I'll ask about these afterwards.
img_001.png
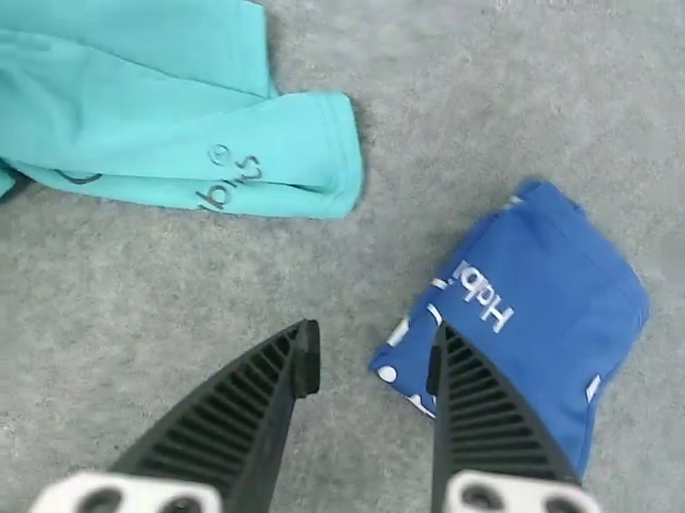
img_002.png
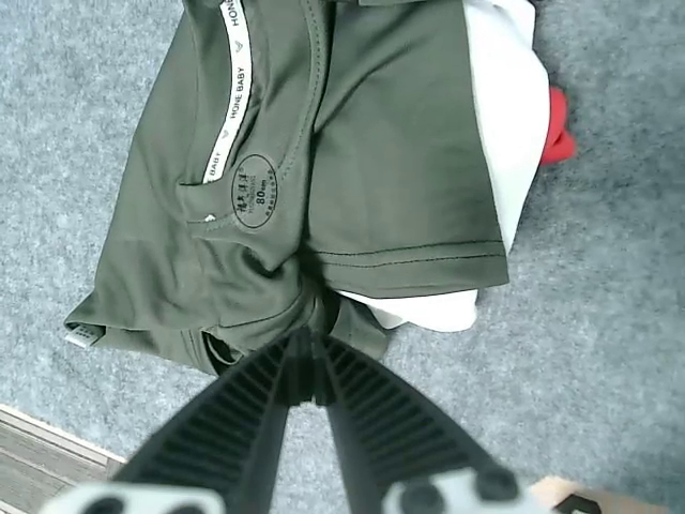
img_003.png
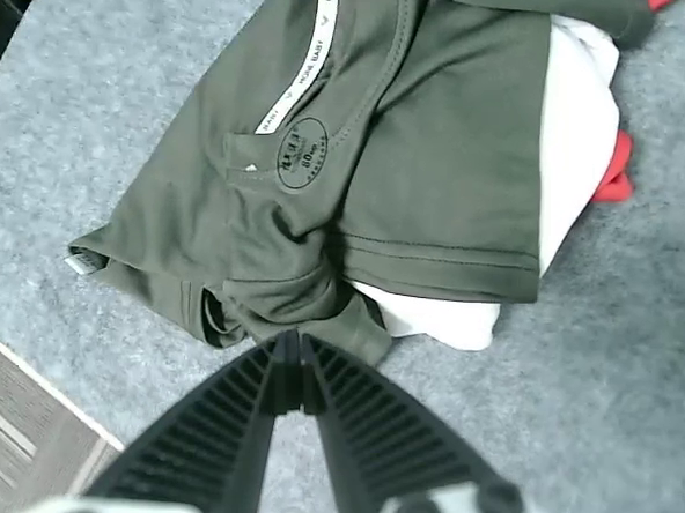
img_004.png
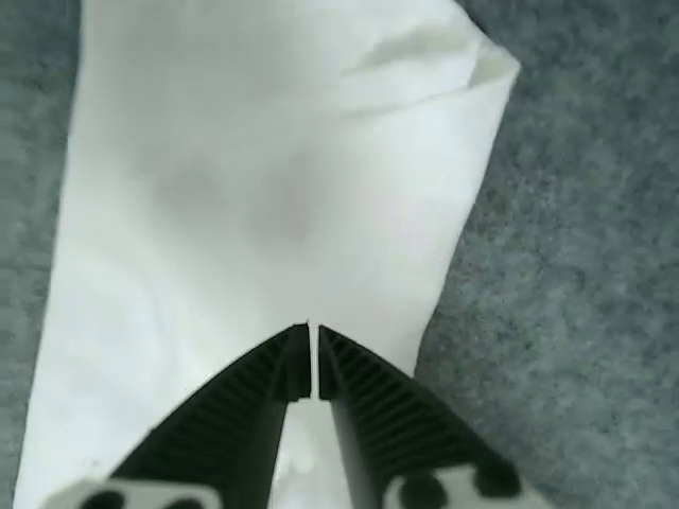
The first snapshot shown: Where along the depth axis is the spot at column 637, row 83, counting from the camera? 36.6 cm
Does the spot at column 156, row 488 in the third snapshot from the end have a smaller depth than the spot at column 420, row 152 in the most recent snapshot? yes
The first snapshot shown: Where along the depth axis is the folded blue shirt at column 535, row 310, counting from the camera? 31.6 cm
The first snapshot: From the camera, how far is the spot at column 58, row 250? 27.5 cm
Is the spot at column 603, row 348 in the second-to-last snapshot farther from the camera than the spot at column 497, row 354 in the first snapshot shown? no
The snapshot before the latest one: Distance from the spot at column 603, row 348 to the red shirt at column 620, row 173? 7.1 cm
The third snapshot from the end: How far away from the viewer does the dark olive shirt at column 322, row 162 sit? 19.1 cm
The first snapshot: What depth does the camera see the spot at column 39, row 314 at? 27.2 cm
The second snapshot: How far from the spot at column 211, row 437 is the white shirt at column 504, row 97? 15.3 cm
